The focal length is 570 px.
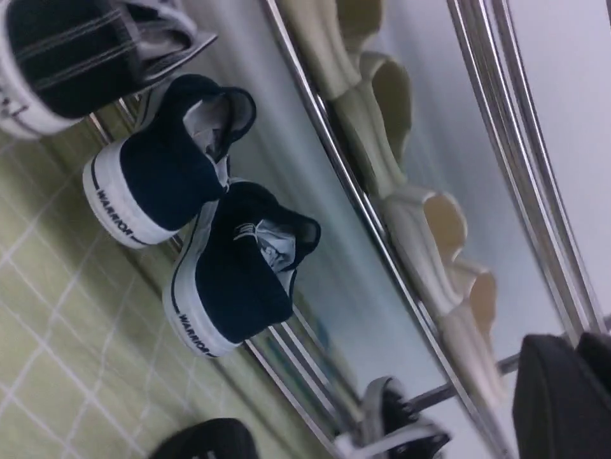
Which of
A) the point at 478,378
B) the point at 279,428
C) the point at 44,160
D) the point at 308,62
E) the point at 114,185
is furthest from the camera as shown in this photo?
the point at 279,428

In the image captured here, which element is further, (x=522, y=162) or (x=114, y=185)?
(x=522, y=162)

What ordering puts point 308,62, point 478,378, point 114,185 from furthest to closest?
1. point 478,378
2. point 308,62
3. point 114,185

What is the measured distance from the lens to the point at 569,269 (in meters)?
0.636

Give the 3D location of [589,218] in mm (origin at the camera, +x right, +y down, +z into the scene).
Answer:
(355, -14, 699)

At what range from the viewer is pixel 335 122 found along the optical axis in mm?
457

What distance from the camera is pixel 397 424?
27.28 inches

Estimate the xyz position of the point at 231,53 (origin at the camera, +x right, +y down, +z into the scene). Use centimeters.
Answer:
(-7.3, -17.4, 58.0)

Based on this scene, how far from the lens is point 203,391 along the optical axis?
56.2 cm

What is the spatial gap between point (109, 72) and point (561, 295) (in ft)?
1.772

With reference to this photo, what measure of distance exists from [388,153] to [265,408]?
0.366m

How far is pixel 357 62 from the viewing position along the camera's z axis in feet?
1.422

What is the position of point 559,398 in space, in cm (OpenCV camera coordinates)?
(4.1, 2.8, 9.1)

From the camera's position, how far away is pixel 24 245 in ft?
1.369

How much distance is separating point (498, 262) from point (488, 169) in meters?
0.130

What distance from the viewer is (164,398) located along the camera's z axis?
0.494 m

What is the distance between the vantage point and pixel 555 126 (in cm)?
65.5

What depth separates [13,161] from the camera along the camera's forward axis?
447mm

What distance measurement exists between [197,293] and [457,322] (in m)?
0.265

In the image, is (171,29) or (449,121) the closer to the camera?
(171,29)

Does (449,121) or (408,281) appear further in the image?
(449,121)

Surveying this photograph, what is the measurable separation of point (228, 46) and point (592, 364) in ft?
1.757

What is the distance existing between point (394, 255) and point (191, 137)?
22.6 cm
